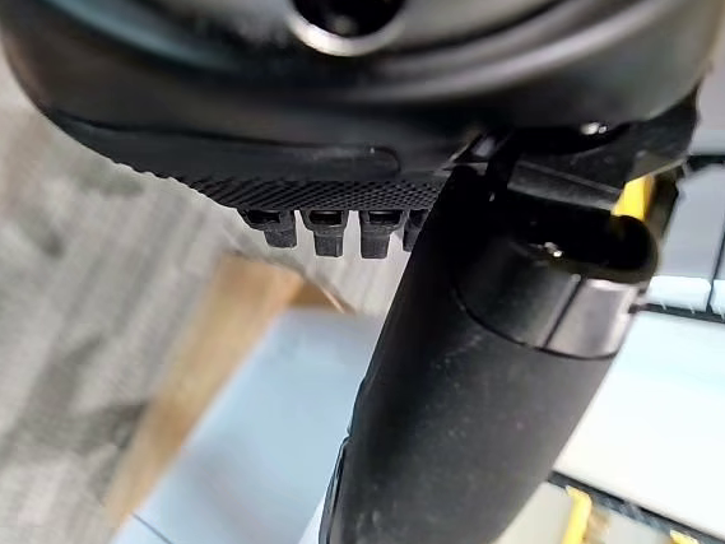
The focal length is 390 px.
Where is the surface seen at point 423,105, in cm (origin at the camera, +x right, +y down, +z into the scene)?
(0.8, -2.1, 4.8)

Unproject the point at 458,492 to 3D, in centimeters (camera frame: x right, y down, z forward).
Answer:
(1.9, 4.4, 7.5)

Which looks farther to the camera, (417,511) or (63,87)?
(417,511)

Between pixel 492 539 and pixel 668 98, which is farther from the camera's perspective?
pixel 492 539

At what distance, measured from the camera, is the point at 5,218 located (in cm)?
50.5

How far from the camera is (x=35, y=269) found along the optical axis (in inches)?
21.06

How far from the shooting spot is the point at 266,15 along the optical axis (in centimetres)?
4.2

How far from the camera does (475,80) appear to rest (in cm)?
4.5

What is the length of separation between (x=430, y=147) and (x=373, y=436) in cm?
5.6

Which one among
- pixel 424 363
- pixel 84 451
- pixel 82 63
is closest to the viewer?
pixel 82 63

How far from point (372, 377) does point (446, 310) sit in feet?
0.085

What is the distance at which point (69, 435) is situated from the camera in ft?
1.967

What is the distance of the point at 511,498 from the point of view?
2.95 inches

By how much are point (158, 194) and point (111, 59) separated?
68.5 centimetres

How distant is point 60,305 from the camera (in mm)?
564

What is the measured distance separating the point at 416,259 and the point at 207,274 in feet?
2.418

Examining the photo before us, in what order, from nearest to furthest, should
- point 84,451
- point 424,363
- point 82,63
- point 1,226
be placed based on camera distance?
point 82,63 → point 424,363 → point 1,226 → point 84,451

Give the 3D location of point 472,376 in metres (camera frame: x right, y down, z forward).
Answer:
(0.018, 0.018, 0.064)

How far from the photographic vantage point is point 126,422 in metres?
0.666

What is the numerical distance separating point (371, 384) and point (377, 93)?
0.056m

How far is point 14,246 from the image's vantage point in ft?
1.692

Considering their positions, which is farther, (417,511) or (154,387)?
(154,387)
